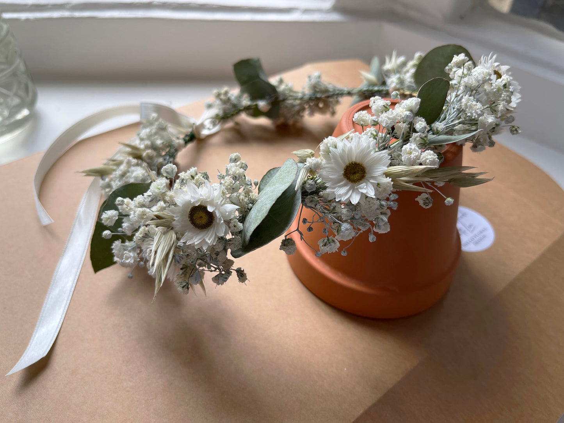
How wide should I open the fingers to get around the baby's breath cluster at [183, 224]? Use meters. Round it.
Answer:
0.07
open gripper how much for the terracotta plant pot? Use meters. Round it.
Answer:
0.09
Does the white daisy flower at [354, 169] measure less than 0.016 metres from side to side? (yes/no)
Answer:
no
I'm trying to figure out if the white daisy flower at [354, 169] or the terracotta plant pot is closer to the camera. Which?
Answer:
white daisy flower
